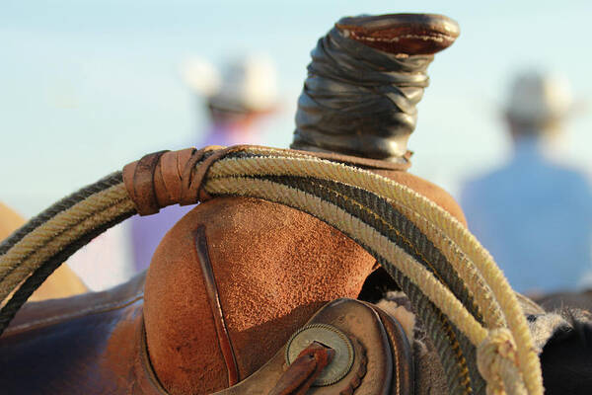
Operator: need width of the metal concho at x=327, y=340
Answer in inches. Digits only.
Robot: 1.5
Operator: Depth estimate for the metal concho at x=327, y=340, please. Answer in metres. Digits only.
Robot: 0.624
